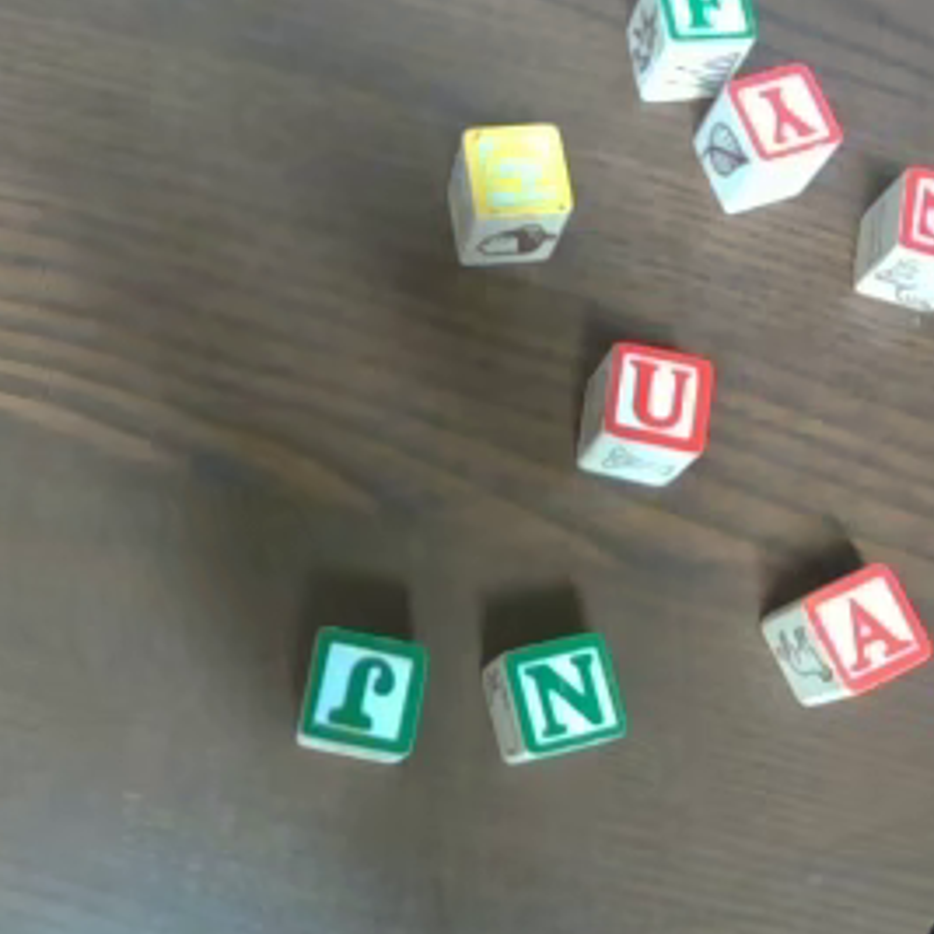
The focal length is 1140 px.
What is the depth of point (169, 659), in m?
0.330
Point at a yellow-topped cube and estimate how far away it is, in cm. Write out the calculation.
Location: (508, 194)
Opposite edges: (510, 127), (510, 264)
Size in pixels = 264 - 127 = 137 px
Real size ≈ 4.0 cm
Distance = focal length · real size / size in pixels = 1140 · 4.0 / 137 = 33.3 cm
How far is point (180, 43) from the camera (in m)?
0.377
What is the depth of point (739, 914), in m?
0.330
